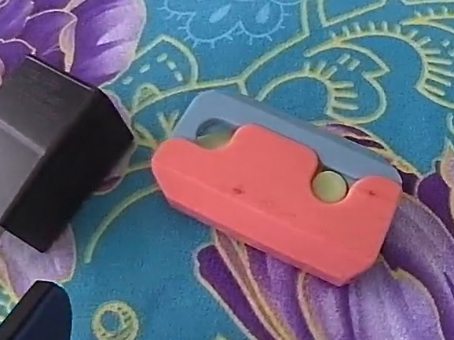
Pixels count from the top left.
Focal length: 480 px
Prompt: Give me the width of the orange-and-blue block at (x=279, y=200), please. Reply in plain English.
Response: It's about 4.0 centimetres across.

Prompt: I need the actual distance from the black charger at (x=43, y=161) to the orange-and-blue block at (x=279, y=200), not the on-screen one. Reply in plain English.
Response: I get 6.8 centimetres.

Prompt: For this image, determine the depth of the orange-and-blue block at (x=279, y=200). Reply in plain English.
Response: It's 13.2 centimetres away.

Prompt: Need the orange-and-blue block at (x=279, y=200)'s length. Reply in plain English.
Response: close to 6.8 centimetres

